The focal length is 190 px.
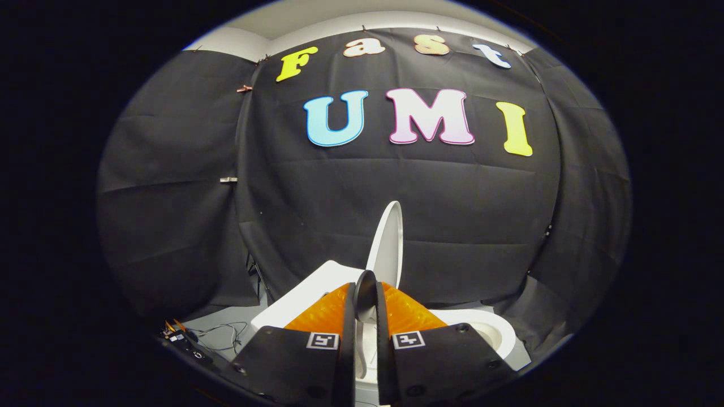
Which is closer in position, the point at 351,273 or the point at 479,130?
the point at 351,273

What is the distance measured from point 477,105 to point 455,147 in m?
0.277

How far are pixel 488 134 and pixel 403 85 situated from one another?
1.471 ft

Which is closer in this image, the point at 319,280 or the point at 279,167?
the point at 319,280

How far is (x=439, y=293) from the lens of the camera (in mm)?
826

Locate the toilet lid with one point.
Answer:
[386, 240]

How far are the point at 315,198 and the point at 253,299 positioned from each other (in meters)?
1.153

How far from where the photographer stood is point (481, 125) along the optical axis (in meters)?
0.597

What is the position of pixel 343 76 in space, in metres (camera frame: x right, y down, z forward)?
(-0.121, -0.776, 0.687)

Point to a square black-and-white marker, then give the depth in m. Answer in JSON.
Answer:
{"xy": [323, 340], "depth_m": 0.060}

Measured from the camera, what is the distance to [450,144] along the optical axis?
0.654 meters

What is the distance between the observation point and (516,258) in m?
0.687

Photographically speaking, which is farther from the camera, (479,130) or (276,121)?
(276,121)

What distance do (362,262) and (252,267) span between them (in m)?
0.960

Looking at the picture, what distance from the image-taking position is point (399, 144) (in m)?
0.706

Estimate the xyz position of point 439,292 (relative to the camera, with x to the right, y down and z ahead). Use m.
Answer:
(0.376, 0.485, 0.824)

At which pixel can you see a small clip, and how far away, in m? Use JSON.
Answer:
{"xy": [228, 180], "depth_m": 0.897}

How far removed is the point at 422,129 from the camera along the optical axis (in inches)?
26.27

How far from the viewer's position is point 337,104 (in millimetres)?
725

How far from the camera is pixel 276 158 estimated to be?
860 millimetres
